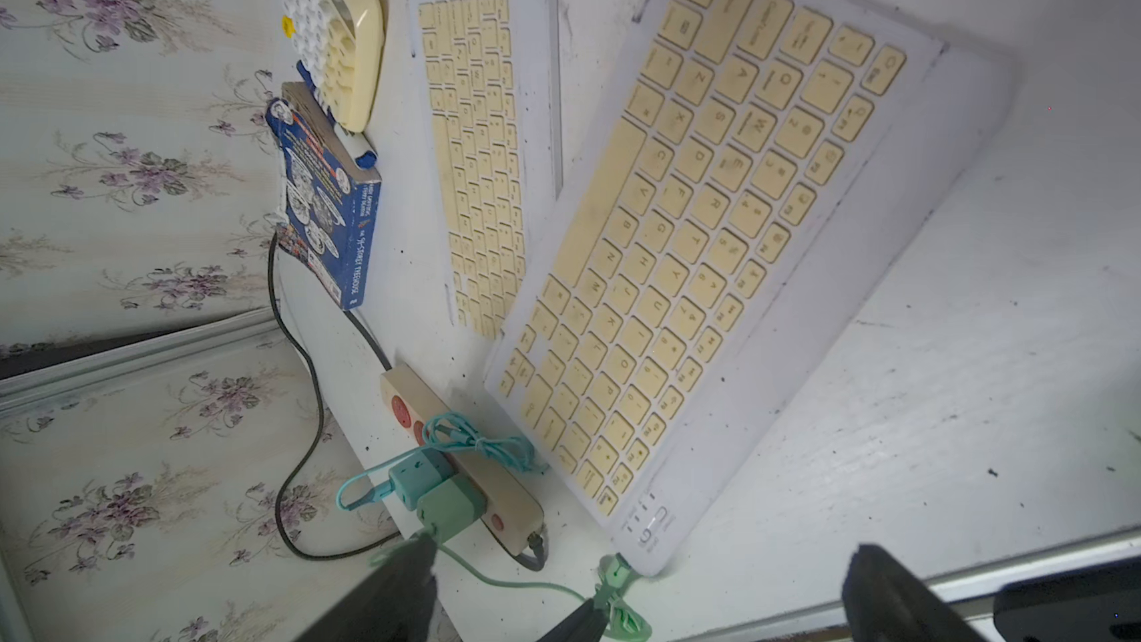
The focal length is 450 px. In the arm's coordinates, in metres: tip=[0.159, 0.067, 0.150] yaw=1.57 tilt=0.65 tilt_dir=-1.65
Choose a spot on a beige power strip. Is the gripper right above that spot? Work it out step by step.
Beige power strip: at (514, 512)
Going straight down, the gripper lands at: (835, 315)
Error right in the image ≈ -0.239 m
Error up in the image ≈ -0.248 m
Image right, in the arm's axes = (cos(yaw), sin(yaw)) = (cos(1.57), sin(1.57)) = (0.001, 1.000)
Image up, in the arm's axes = (-sin(yaw), cos(yaw)) = (-1.000, 0.001)
Move = error right × image right + error up × image up = -0.239 × (0.001, 1.000) + (-0.248) × (-1.000, 0.001) = (0.248, -0.239) m
Goal = tip + move = (0.159, 0.067) + (0.248, -0.239) = (0.407, -0.172) m
Length of the move = √(0.248² + (-0.239)²) = 0.344 m
Lined up (within 0.02 m)? 0.344 ≥ 0.02, so no
